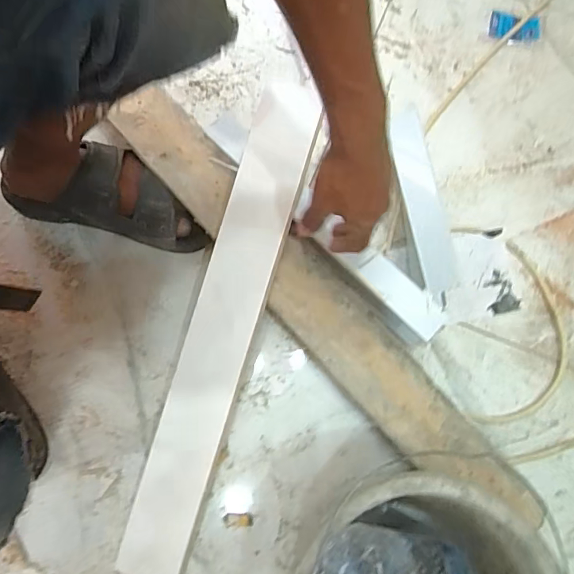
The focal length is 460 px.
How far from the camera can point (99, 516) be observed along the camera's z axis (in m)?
0.523

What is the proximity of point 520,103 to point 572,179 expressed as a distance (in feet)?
0.422

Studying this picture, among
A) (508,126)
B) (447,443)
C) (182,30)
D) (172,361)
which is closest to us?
(182,30)

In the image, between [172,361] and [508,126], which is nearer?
[172,361]

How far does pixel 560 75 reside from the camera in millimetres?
654

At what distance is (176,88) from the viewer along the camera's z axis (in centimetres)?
64.3

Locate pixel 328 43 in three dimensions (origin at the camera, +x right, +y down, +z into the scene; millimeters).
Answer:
(26, -152, 289)

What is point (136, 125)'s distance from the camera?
1.877 ft

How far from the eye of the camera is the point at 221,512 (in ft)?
1.716

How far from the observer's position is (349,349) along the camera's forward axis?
52.9cm

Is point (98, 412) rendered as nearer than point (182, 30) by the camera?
No

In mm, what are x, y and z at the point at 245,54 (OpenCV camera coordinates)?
(-59, -330, 655)

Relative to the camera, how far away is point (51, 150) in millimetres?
431

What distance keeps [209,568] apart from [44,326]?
343mm

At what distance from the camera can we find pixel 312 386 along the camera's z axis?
55.8 centimetres

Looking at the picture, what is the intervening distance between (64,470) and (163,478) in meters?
0.125

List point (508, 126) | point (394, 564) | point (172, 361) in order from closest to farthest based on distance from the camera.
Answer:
point (394, 564) < point (172, 361) < point (508, 126)

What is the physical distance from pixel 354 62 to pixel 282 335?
0.347 metres

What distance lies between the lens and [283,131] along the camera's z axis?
1.661ft

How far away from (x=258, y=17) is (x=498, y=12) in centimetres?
34.7

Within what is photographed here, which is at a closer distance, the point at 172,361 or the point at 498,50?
the point at 172,361

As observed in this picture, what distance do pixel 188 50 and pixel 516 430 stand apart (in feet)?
1.715

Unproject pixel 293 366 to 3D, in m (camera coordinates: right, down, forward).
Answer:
(0.008, 0.097, 0.561)
